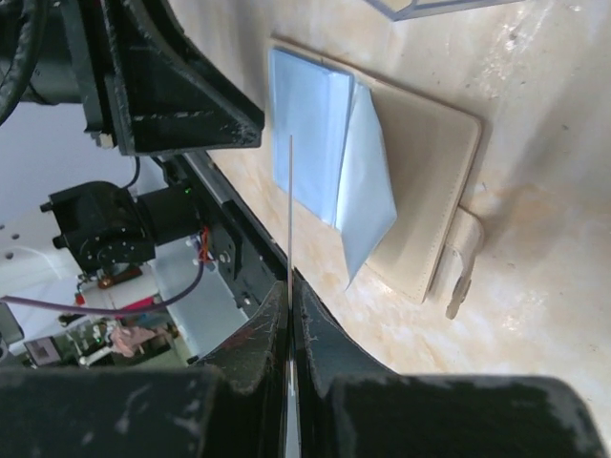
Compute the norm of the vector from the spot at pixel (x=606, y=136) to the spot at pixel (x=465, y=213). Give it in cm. 6.4 cm
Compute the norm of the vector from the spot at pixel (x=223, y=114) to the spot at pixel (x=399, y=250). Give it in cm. 13.8 cm
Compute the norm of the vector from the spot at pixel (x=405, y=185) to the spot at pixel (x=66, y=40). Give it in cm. 20.2 cm
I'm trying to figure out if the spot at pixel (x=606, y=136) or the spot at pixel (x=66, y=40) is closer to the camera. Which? the spot at pixel (x=606, y=136)
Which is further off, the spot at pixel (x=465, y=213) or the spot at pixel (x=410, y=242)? the spot at pixel (x=410, y=242)
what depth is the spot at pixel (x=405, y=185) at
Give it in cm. 20.9 cm
